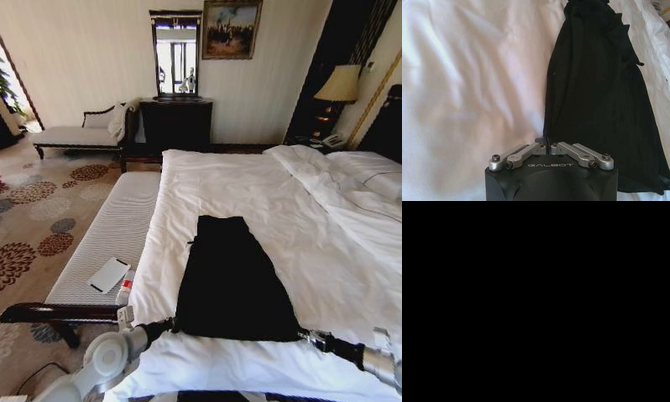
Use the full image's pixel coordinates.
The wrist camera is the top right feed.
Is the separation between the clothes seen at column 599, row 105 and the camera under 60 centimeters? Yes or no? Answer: Yes.
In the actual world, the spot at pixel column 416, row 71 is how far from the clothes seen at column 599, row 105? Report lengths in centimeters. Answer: 30.6
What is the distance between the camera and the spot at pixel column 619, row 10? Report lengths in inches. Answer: 30.2
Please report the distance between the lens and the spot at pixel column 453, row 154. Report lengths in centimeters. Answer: 15.2
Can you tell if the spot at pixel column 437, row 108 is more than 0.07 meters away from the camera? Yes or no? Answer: Yes.
